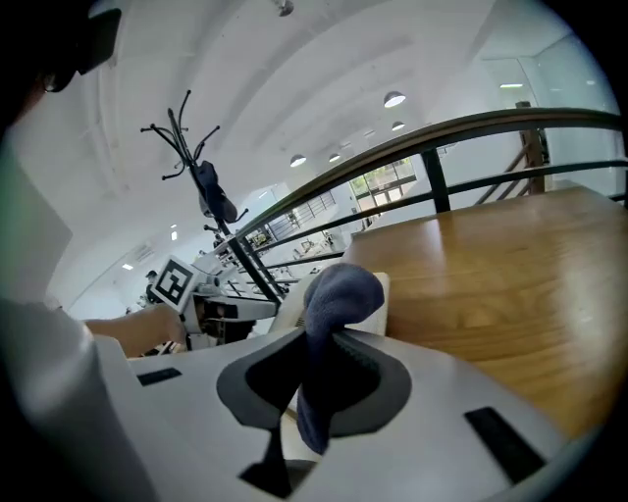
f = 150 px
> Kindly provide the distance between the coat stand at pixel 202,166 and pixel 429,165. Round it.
94 cm
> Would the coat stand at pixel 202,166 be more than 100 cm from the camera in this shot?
no
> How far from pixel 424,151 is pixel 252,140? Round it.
563 cm
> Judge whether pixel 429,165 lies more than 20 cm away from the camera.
yes
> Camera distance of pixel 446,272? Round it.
22 cm
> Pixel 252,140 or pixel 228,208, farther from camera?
pixel 252,140
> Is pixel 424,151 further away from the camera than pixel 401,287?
yes
